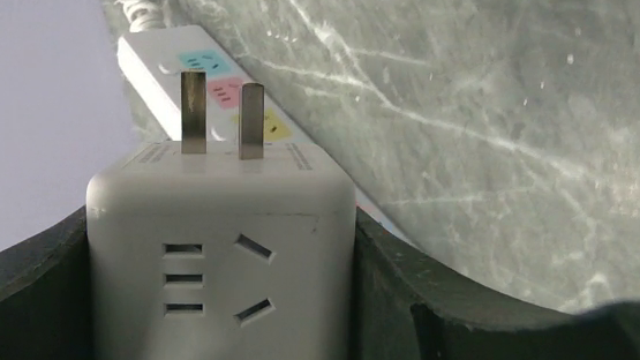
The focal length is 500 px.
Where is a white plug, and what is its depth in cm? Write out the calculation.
Location: (220, 292)
Edges: (90, 245), (353, 245)
Apparent size = 353 - 90 = 263 px
Actual size ≈ 5.4 cm
Depth = focal length · actual size / apparent size = 500 · 5.4 / 263 = 10.3 cm
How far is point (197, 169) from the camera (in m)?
0.109
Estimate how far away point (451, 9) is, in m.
0.235
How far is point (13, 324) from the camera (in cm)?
7.6
